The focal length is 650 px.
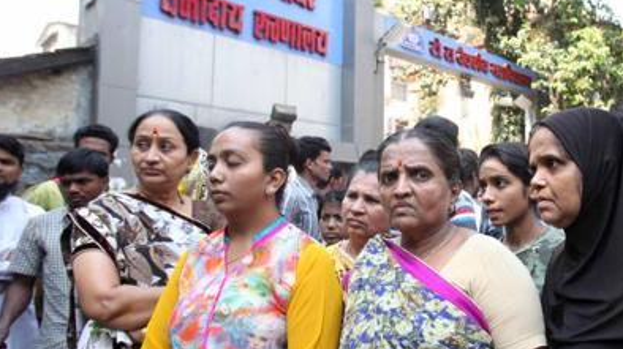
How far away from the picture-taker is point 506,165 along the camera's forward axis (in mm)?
2882

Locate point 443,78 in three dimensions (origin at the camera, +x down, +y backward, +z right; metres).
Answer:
(-2.62, -17.57, 3.59)

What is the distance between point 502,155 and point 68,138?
6418 mm

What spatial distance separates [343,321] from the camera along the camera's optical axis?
189 cm

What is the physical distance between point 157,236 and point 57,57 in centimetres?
609

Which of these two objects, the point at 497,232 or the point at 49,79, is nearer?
the point at 497,232

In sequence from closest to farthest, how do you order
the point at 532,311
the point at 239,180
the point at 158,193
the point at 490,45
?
the point at 532,311 < the point at 239,180 < the point at 158,193 < the point at 490,45

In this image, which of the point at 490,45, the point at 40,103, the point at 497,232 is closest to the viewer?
the point at 497,232

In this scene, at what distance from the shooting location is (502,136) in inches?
700

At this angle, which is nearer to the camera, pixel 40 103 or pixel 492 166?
pixel 492 166

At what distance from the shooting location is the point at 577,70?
14113 millimetres

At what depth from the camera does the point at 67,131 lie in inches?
319

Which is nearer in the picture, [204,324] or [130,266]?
[204,324]

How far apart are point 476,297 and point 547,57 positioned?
14080 mm

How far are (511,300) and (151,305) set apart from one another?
120 centimetres

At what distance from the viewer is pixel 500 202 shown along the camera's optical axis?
9.25ft

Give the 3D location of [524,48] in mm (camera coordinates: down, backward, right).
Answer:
(-3006, -15198, 5049)

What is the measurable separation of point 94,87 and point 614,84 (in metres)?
11.5

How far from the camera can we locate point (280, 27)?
395 inches

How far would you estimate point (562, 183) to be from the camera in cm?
173

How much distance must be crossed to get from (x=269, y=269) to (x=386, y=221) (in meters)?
1.00

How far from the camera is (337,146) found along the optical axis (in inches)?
408

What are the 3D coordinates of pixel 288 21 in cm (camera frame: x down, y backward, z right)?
(-236, -1017, -34)
